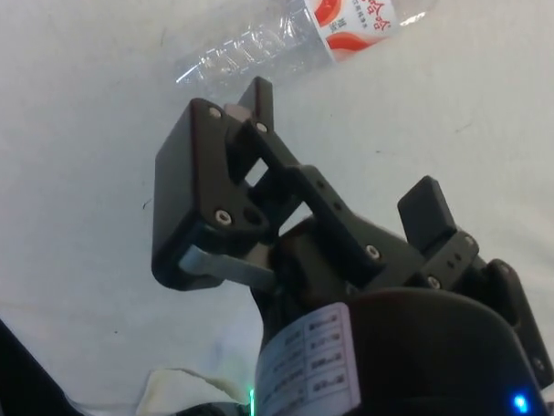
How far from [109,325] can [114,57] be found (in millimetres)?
345

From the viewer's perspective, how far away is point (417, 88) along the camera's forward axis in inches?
18.05

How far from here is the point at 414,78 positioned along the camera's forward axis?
453mm

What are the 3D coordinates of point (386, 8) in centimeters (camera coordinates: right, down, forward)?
(6.9, -12.5, 35.4)

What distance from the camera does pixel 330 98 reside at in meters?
0.463

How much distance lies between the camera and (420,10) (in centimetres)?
41.7

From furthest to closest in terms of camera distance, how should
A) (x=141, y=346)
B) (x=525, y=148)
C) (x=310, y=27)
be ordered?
(x=141, y=346) > (x=525, y=148) > (x=310, y=27)

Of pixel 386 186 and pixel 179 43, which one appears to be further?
pixel 386 186

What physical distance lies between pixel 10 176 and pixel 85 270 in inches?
5.22

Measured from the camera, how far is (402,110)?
472mm

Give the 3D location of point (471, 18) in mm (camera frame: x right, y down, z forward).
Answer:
(145, -141, 422)

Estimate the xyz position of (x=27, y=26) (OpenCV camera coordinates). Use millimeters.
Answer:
(-186, -136, 419)

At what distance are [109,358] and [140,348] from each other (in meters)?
0.046

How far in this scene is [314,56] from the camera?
43.9 centimetres

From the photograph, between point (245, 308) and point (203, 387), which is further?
point (203, 387)

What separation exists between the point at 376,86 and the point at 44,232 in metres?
0.351

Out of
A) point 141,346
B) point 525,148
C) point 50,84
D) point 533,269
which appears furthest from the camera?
point 141,346

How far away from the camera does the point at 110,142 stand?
48.8cm

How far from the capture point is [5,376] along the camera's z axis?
0.739 metres

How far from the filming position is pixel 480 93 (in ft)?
1.519

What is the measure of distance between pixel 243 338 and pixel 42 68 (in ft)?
1.216

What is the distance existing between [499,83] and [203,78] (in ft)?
0.788

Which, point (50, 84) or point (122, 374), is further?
point (122, 374)
